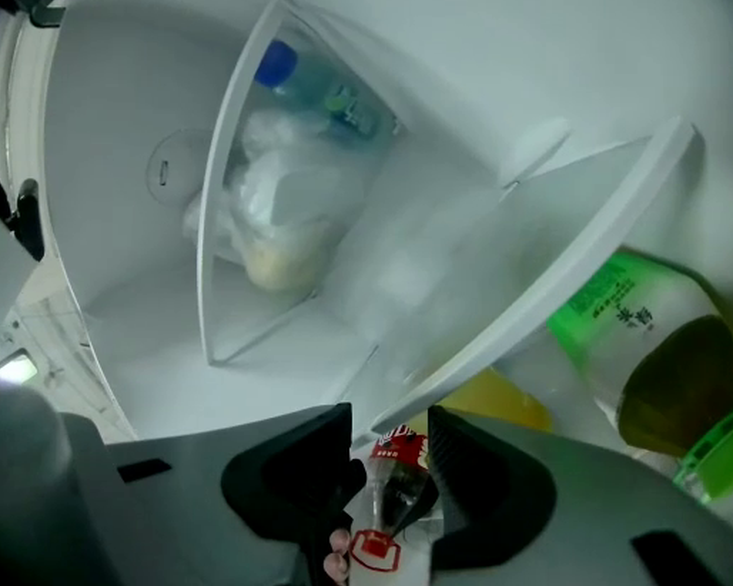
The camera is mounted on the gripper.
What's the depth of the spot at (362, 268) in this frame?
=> 43 cm
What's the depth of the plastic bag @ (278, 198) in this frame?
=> 22 cm
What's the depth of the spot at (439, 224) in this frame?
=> 33 cm
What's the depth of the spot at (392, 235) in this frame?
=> 38 cm
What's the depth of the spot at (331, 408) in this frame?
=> 9 cm
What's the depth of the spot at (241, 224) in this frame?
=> 29 cm
